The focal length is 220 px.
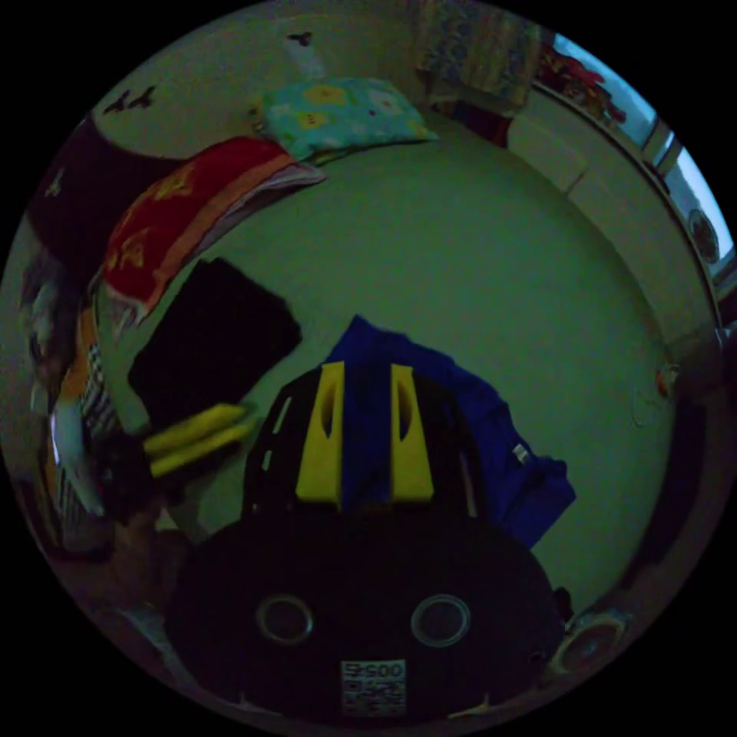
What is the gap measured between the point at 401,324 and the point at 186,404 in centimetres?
55.7

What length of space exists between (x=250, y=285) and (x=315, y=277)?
18.0 centimetres

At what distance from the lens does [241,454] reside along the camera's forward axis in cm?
40.0

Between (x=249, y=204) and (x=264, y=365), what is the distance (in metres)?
0.705

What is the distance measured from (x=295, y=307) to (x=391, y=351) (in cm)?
25.9

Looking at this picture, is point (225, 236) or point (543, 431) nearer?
point (543, 431)

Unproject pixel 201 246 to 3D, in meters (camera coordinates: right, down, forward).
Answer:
(-0.624, -0.479, 0.582)

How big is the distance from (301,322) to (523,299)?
611 millimetres

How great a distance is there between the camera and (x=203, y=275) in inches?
19.87

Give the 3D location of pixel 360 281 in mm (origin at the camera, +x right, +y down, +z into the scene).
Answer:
(-20, -233, 515)

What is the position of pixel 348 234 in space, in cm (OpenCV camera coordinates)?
(-6.1, -41.9, 57.2)

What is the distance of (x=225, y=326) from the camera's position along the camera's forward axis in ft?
1.498

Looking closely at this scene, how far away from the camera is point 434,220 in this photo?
0.597 metres

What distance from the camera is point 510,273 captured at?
0.536m

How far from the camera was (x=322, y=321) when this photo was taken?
0.482 metres

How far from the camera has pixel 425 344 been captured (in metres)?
0.463

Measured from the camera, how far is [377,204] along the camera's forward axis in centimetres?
62.3

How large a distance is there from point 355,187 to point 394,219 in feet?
0.907

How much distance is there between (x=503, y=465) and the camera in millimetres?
352

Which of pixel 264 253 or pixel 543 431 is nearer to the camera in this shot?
pixel 543 431
